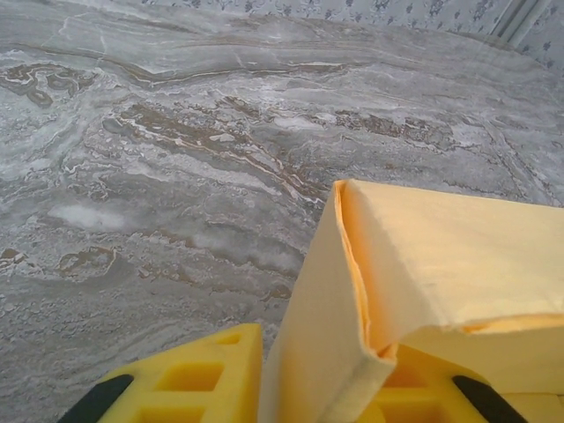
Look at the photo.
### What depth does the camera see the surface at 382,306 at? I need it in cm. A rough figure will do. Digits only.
6

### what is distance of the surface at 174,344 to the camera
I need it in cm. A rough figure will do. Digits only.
14

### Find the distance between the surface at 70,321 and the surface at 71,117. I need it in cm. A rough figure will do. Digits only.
13

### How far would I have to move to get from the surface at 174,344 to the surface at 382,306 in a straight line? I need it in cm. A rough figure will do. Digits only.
11

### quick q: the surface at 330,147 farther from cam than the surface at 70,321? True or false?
True.

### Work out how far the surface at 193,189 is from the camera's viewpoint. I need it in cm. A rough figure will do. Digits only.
19

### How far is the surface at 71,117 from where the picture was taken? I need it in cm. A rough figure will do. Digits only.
21

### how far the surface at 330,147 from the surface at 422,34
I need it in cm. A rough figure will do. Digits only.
36

